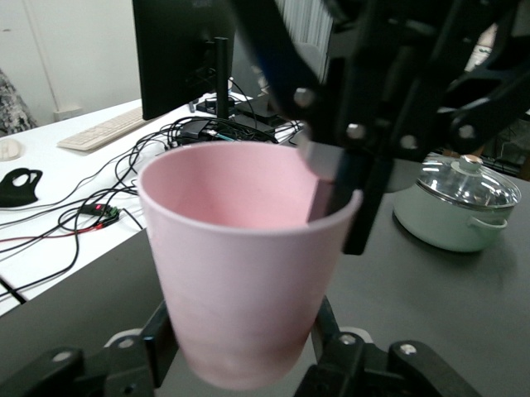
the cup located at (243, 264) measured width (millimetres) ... 59
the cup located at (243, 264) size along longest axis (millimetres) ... 90
